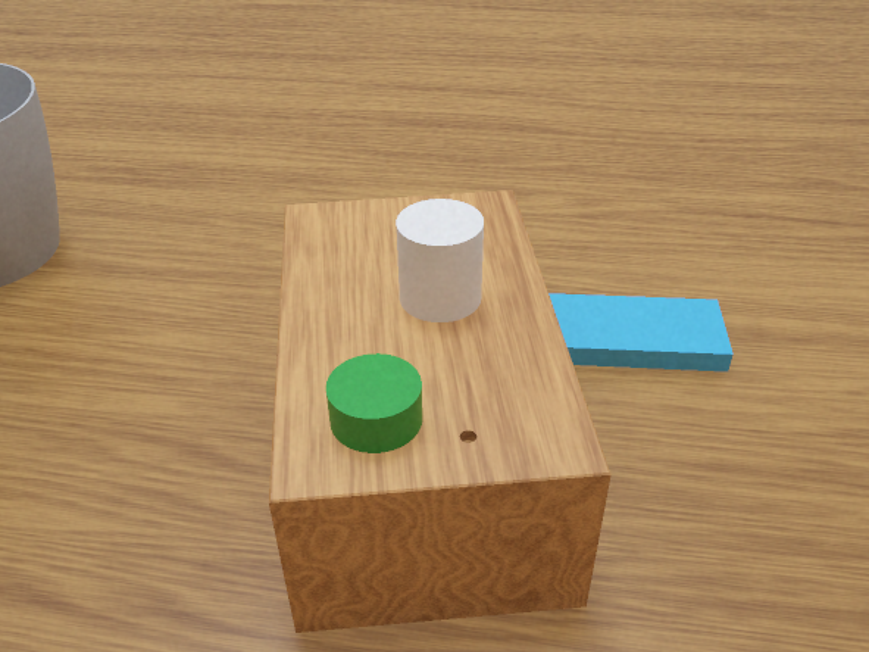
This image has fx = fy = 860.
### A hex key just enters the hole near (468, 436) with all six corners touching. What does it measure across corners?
about 0.2 inches

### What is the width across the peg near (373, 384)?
about 1.0 inches

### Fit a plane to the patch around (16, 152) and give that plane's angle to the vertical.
about 5°

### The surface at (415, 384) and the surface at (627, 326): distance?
about 5.6 inches

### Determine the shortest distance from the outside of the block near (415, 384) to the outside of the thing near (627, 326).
about 0.3 inches

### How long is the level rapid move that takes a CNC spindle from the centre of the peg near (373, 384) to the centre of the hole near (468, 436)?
about 1.0 inches

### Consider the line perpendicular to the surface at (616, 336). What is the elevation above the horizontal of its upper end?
about 90°

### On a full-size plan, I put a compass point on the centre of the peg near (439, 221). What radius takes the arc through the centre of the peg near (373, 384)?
about 2.2 inches

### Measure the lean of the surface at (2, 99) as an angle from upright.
about 4°

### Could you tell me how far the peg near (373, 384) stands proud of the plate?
about 0.5 inches

